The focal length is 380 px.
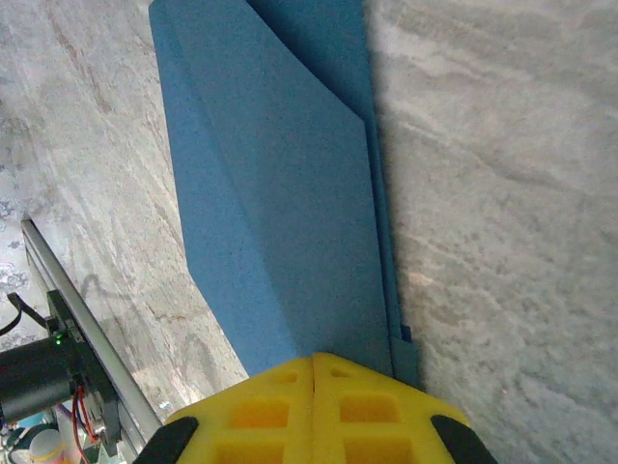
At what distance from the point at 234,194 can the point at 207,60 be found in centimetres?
3.8

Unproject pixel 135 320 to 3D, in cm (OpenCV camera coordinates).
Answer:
(-10.0, 5.0, 21.4)

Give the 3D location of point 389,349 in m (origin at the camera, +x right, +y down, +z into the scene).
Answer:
(0.016, 0.024, 0.076)

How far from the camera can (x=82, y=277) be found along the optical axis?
0.303m

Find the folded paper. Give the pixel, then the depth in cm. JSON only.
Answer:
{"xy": [275, 193], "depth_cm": 9.3}

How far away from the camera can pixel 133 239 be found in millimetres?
188

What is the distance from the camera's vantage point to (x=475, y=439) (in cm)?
5.7

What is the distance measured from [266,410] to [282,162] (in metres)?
0.053

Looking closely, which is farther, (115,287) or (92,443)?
(92,443)

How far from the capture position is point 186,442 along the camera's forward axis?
57mm

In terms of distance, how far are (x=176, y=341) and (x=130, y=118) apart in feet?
0.330

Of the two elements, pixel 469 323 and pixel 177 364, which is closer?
pixel 469 323

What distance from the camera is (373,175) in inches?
2.85

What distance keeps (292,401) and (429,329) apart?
1.13 inches

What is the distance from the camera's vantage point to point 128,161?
0.173 m

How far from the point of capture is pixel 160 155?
0.477 ft

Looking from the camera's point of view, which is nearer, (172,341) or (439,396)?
(439,396)

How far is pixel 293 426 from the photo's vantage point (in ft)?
0.200
